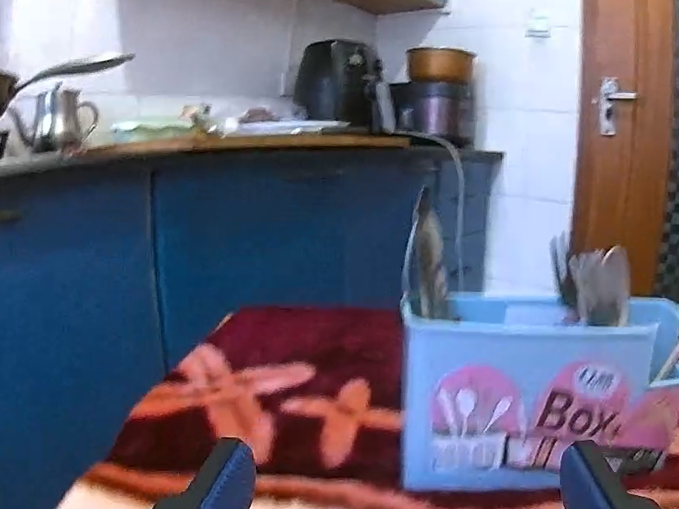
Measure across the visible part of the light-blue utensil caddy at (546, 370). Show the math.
True size ≈ 12.5 cm
Opposite edges: (546, 298), (547, 488)
Size in the image = √((547 − 546)² + (488 − 298)²) = 190 px
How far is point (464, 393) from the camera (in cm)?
28.1
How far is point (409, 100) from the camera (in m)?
1.480
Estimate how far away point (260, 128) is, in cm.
104.1
